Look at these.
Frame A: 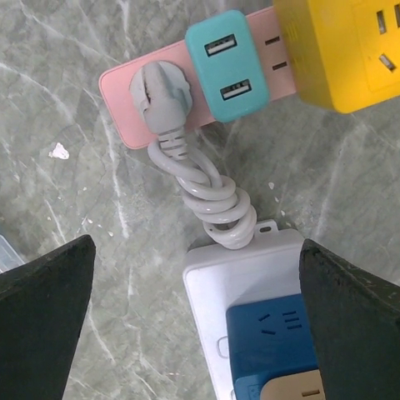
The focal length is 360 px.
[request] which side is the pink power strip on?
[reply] Left
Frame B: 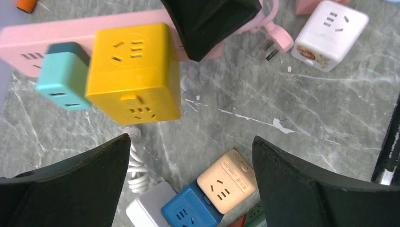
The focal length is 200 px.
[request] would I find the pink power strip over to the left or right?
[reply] Left
